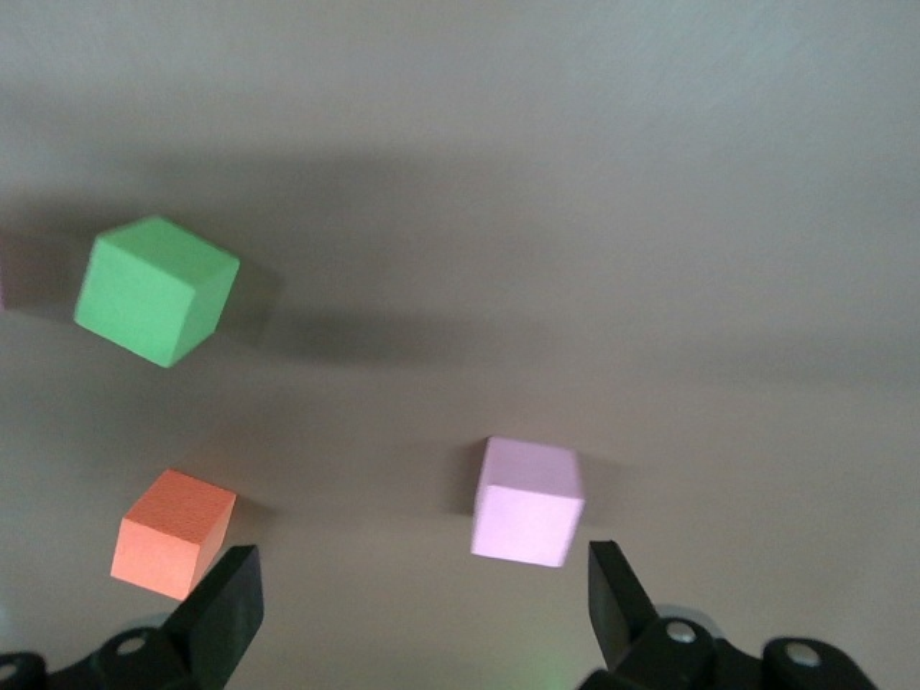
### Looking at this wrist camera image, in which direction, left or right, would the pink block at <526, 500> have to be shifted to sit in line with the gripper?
left

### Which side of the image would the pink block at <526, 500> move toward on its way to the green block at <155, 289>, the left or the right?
left

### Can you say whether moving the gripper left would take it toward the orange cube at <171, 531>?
yes

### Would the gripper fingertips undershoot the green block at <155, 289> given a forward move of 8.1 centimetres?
yes

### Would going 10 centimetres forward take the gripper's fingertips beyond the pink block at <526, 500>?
no

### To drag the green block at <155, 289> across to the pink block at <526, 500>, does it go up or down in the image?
down

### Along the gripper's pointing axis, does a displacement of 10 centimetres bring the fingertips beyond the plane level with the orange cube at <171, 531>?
no

